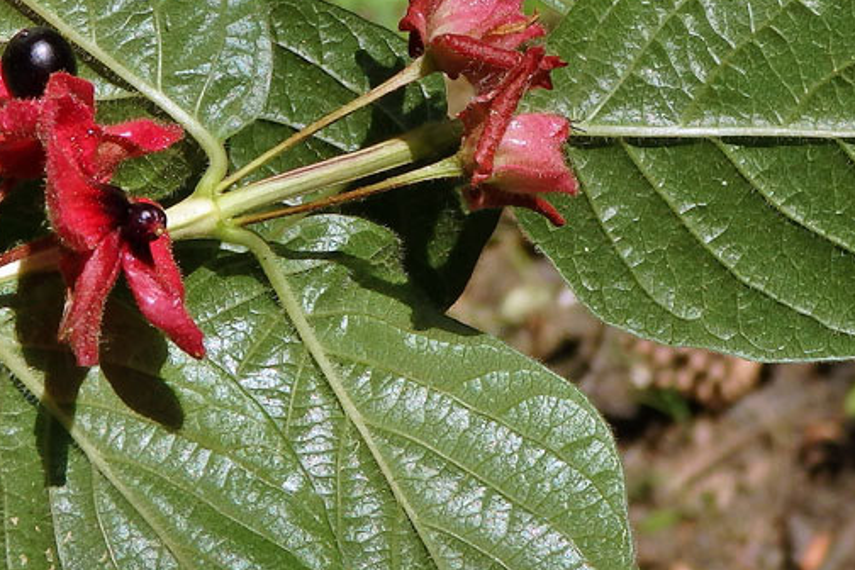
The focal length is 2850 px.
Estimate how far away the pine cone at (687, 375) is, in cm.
106.7
